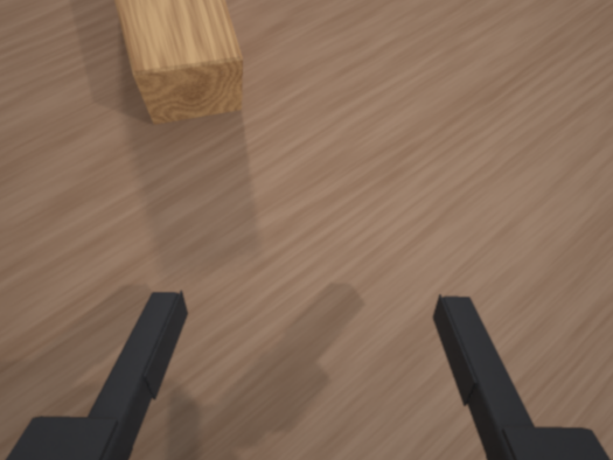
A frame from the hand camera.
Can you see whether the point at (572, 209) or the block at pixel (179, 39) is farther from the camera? The point at (572, 209).
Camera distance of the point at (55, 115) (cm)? 15.0 centimeters.
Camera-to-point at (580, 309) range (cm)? 17.4 centimeters.
